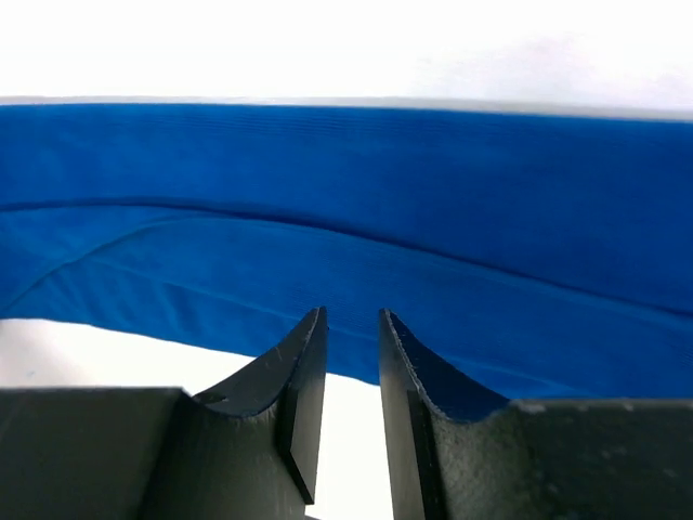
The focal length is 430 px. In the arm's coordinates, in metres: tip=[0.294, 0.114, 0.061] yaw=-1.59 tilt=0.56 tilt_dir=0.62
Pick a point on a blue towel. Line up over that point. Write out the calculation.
Blue towel: pixel (525, 241)
Spot straight below the gripper: (387, 268)
Error right in the image: about 0.054 m
Error up in the image: about 0.019 m
Image right, in the arm's axes = (cos(yaw), sin(yaw)) = (cos(-1.59), sin(-1.59)) = (-0.019, -1.000)
Image up, in the arm's axes = (-sin(yaw), cos(yaw)) = (1.000, -0.019)
Move = error right * image right + error up * image up = 0.054 * (-0.019, -1.000) + 0.019 * (1.000, -0.019) = (0.018, -0.054) m
Goal = tip + move = (0.294, 0.114) + (0.018, -0.054) = (0.312, 0.060) m
Length of the move = sqrt(0.018^2 + (-0.054)^2) = 0.057 m
Already lined up (within 0.02 m)? 0.057 >= 0.02, so no
